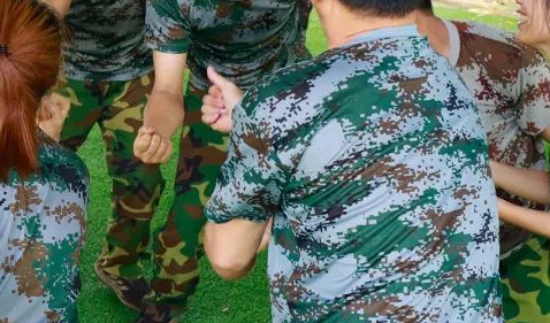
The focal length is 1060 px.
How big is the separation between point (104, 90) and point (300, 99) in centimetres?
238

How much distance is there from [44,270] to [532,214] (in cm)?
114

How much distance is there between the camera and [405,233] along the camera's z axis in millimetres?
1876

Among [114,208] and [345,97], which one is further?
[114,208]

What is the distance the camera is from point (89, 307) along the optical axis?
4061 millimetres

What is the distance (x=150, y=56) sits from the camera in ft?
13.8

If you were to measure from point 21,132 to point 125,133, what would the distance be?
6.61 ft

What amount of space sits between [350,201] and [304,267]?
16cm

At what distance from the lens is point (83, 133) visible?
423 centimetres

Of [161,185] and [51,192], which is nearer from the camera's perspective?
[51,192]

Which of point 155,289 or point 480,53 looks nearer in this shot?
point 480,53

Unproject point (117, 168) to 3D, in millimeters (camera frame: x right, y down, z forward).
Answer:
(-612, 28, 4105)

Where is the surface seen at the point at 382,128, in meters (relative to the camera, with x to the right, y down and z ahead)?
(0.18, -0.06, 1.87)

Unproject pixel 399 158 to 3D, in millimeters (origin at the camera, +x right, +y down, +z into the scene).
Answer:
(213, -7, 1868)

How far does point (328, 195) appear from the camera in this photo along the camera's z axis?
1.88 meters

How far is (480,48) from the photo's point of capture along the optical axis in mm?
2994

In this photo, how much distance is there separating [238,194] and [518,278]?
1379mm

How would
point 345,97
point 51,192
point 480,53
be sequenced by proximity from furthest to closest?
point 480,53 > point 51,192 > point 345,97

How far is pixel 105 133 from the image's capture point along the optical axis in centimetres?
423

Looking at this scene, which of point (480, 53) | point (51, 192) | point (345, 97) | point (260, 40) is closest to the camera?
point (345, 97)

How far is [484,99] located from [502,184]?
0.27 m

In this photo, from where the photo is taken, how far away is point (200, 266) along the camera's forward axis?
4562 millimetres

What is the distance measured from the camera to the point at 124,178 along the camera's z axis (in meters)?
4.05
